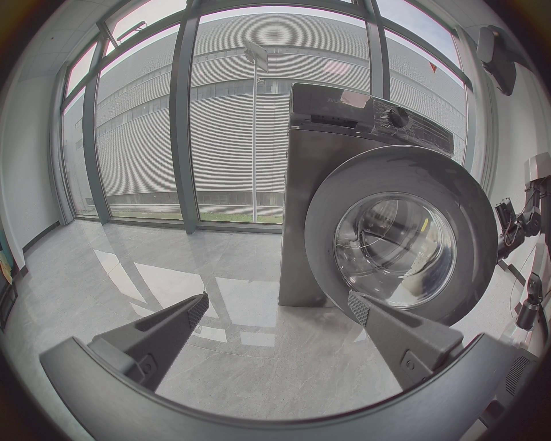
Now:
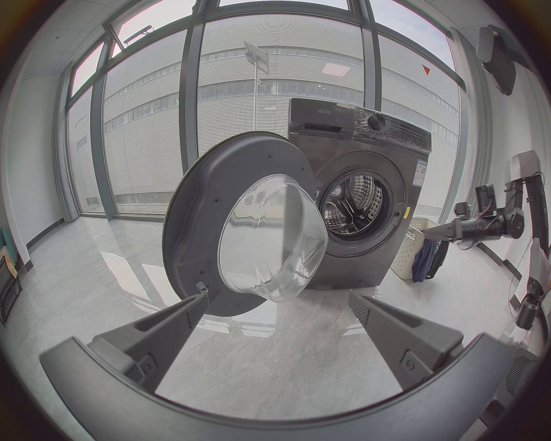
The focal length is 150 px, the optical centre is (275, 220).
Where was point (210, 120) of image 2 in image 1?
[208, 120]
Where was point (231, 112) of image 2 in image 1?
[227, 108]
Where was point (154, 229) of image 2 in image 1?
[147, 234]
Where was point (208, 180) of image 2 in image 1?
moved
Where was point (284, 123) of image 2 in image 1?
[285, 122]
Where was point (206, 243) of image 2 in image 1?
moved
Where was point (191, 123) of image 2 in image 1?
[184, 122]
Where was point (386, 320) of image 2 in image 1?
on the gripper
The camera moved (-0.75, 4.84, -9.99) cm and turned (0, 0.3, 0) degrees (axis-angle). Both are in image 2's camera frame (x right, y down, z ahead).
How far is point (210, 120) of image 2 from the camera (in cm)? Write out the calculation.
Same point in image 1: (208, 120)
Lens distortion: too large to triangulate
Estimated depth ≈ 103.8 cm
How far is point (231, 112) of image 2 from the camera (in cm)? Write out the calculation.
Same point in image 1: (227, 108)
Lens distortion: too large to triangulate
Estimated depth ≈ 100.9 cm
